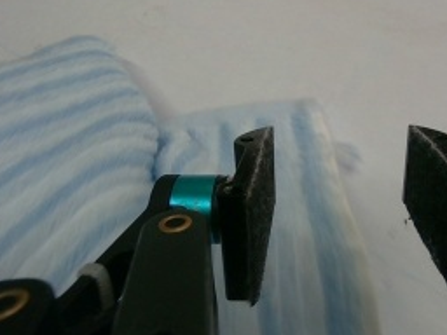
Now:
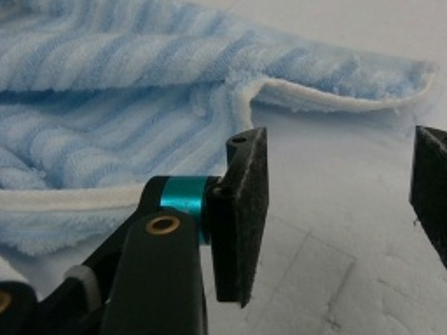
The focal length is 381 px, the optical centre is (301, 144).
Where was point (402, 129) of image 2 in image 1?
out of view
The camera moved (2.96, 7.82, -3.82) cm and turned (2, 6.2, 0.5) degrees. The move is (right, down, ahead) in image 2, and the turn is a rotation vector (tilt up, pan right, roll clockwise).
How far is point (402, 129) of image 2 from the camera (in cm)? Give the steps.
Match in image 1: out of view, so can't triangulate
Depth by eye ≈ 17.8 cm
